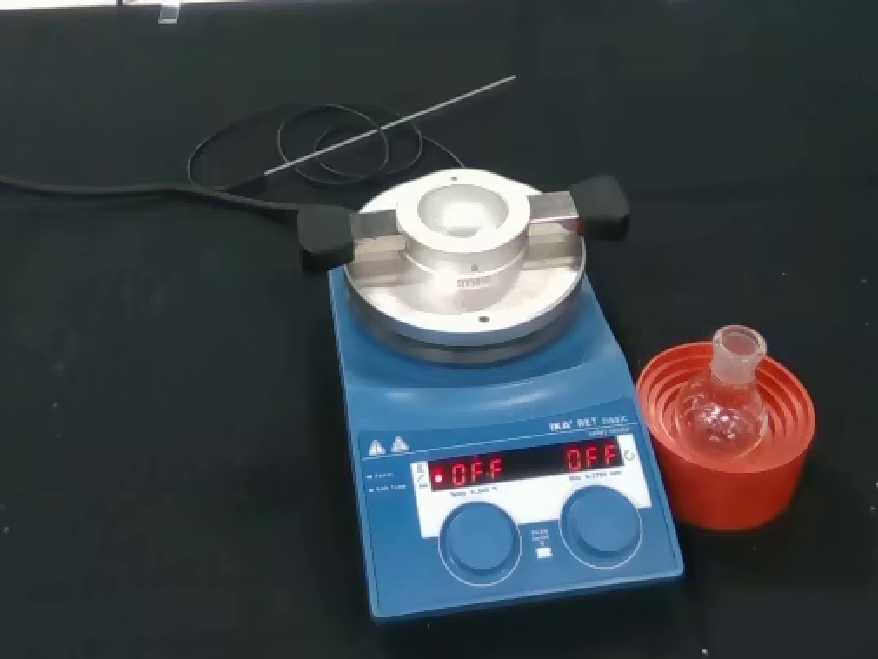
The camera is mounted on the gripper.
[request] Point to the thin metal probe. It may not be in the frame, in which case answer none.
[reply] x=440, y=106
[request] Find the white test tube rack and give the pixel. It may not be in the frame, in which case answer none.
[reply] none
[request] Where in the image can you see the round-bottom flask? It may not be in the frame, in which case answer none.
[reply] x=722, y=407
